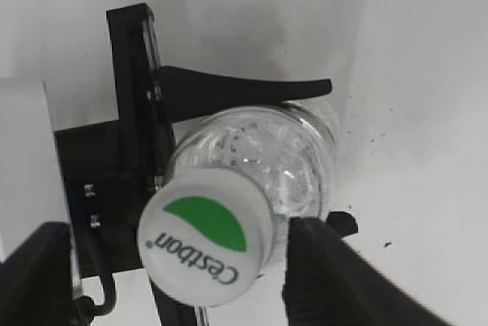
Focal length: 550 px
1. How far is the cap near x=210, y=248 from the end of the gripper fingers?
8 millimeters
